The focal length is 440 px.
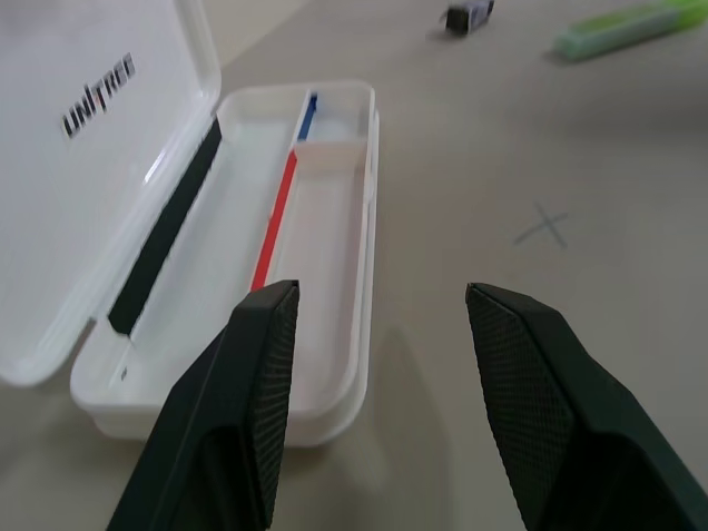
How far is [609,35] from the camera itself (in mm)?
280

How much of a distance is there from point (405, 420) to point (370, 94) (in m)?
0.18

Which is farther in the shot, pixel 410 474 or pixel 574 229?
pixel 574 229

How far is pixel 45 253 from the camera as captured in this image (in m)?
0.13

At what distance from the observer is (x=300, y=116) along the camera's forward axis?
230 millimetres

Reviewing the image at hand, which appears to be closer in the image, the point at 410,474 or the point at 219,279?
the point at 410,474

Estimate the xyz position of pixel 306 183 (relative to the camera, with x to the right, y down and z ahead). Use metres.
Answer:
(-0.022, -0.038, 0.204)

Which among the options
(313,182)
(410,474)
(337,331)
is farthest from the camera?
(313,182)

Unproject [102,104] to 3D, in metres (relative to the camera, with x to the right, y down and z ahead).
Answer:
(-0.091, -0.058, 0.157)

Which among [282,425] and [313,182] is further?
[313,182]

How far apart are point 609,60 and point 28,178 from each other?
0.32m

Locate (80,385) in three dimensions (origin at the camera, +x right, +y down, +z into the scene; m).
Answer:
(-0.077, 0.034, 0.121)

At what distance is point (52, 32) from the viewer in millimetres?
133

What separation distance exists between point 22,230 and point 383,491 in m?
0.12

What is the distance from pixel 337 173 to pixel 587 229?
4.29 inches

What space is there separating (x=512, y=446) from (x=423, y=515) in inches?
1.50

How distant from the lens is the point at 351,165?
0.21 metres

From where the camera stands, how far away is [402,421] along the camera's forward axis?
0.12m

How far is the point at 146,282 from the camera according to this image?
0.531 feet

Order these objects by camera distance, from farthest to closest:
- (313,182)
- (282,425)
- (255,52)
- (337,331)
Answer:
1. (255,52)
2. (313,182)
3. (337,331)
4. (282,425)

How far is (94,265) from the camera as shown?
0.15m

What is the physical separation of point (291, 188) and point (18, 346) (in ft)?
0.38

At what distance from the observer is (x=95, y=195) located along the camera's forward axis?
0.15 meters
